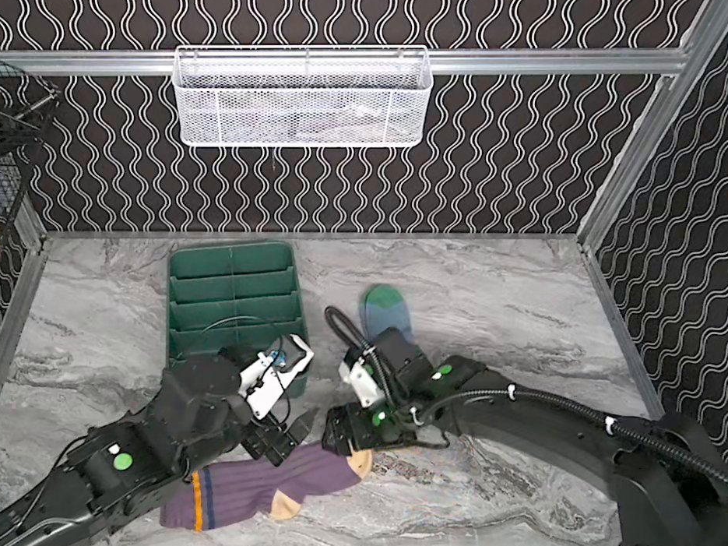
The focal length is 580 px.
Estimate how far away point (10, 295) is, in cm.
118.7
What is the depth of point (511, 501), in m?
0.883
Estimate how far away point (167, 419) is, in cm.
52.6
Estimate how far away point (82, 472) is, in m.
0.514
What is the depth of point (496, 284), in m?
1.150
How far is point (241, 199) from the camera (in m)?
1.204
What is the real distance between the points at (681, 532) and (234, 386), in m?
0.376
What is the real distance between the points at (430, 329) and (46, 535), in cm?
78.6
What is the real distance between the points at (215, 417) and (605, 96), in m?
0.915
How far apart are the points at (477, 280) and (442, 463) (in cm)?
40.5
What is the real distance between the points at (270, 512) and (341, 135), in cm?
58.9
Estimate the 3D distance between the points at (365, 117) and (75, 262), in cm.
64.1
